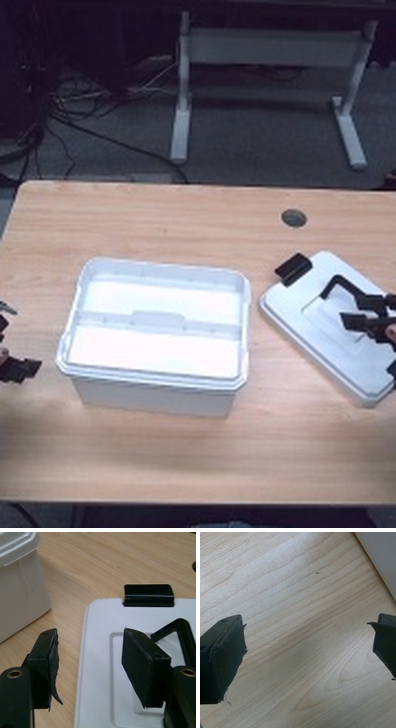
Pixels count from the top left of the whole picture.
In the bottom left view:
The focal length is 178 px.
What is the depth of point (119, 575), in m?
0.324
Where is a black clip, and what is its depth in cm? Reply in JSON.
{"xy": [148, 595], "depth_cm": 24.2}
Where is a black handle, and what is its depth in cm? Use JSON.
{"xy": [184, 633], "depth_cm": 17.6}
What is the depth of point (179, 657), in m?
0.208
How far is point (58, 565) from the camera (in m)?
0.357
